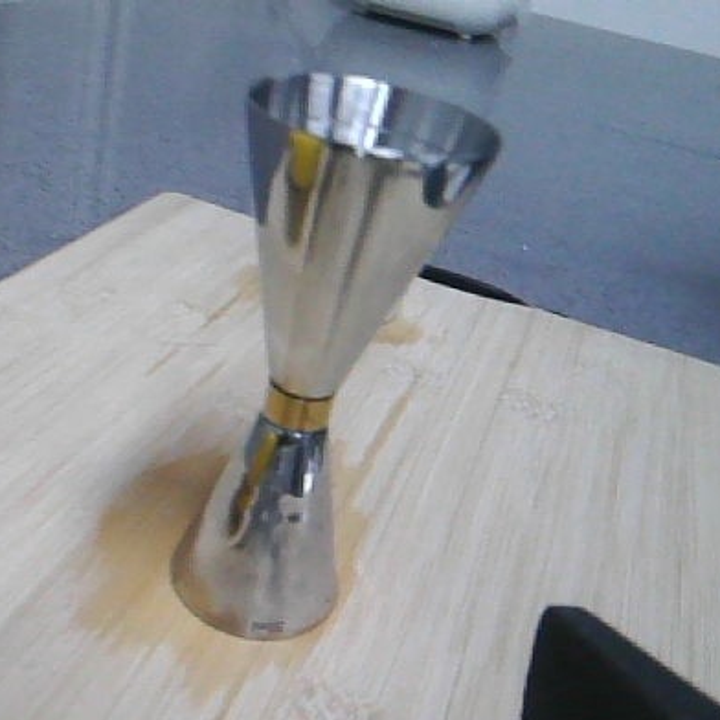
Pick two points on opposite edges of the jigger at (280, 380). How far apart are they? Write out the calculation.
Actual span ~ 12.1 cm
Edge pixels: (197, 613), (386, 84)
Apparent span = sqrt((386 - 197)**2 + (613 - 84)**2) = 562 px
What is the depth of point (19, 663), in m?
0.190
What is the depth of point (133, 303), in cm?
33.1
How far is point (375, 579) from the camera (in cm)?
22.9
